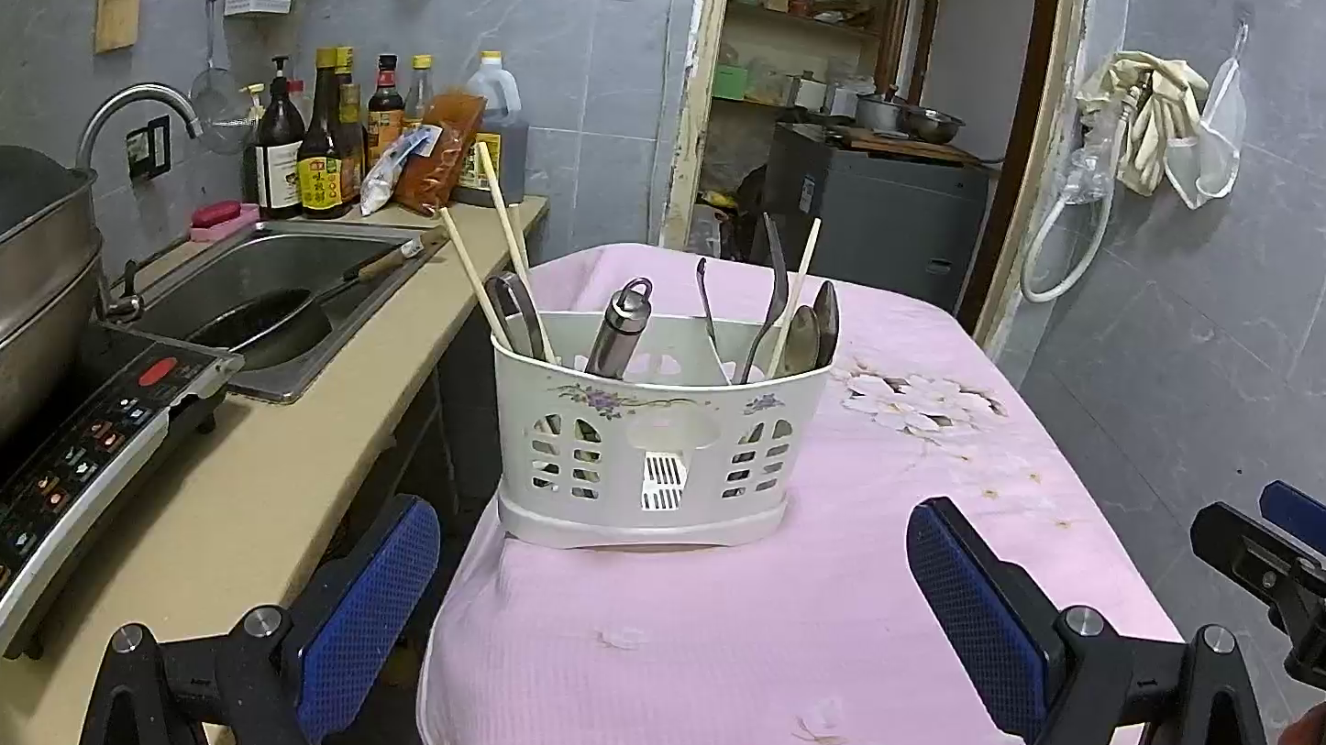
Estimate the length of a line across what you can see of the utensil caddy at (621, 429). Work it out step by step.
Actual size ≈ 17.2 cm
Edges: (501, 429), (806, 429)
Size in pixels = 806 − 501 = 305 px
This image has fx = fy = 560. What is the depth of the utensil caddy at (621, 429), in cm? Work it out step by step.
Depth = focal length × actual size / size in pixels = 560 × 17.2 / 305 = 31.6 cm
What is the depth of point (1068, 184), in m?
0.813
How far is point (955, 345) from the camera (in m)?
0.653
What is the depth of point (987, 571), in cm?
7.8
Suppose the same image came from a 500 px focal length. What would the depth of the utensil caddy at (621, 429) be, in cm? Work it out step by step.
Depth = focal length × actual size / size in pixels = 500 × 17.2 / 305 = 28.2 cm
